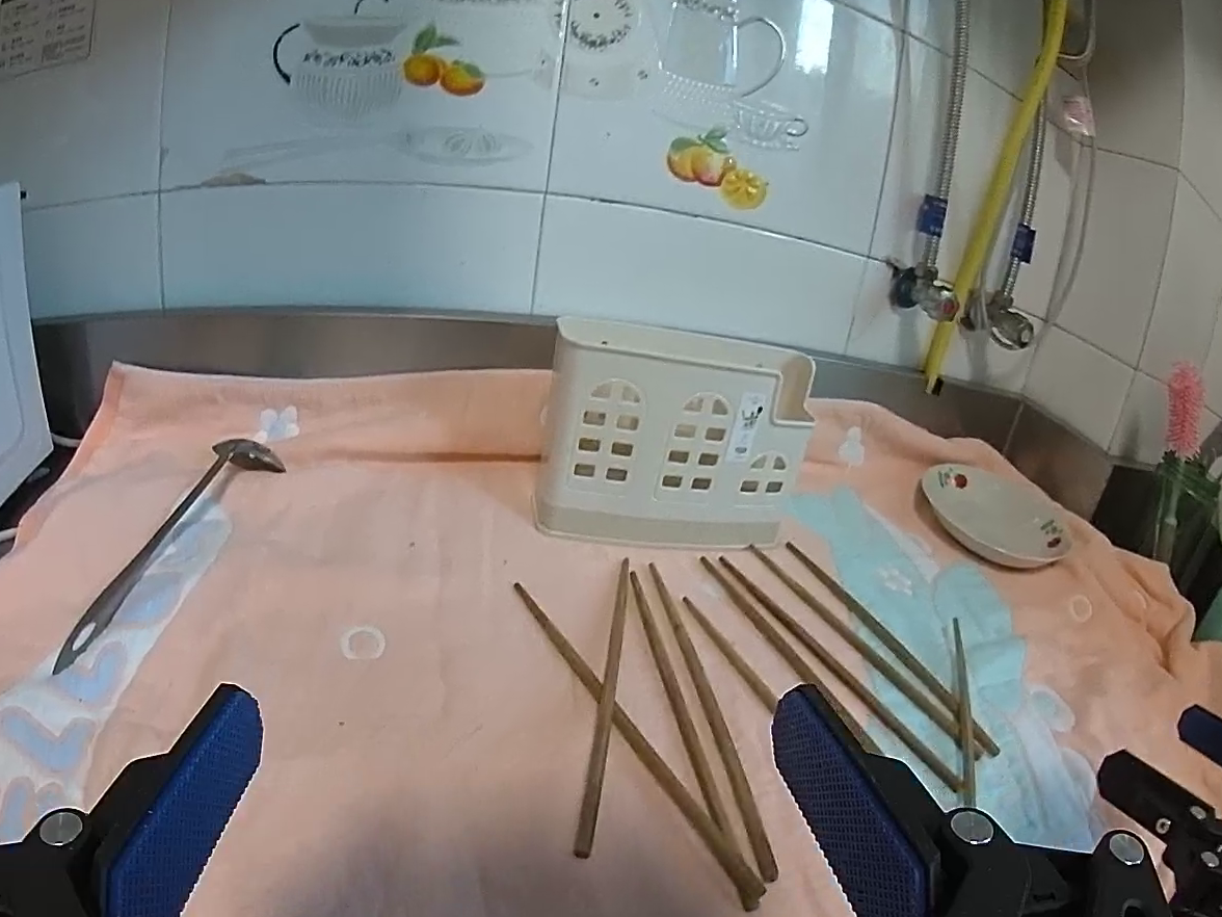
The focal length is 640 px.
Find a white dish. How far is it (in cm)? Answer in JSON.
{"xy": [993, 517], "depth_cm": 54.9}
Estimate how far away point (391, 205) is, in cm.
47.2
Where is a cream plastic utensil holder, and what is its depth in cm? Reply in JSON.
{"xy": [676, 437], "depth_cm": 41.5}
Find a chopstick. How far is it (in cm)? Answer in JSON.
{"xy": [618, 616], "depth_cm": 38.1}
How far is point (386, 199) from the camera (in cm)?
46.8
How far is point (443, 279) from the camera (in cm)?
51.1
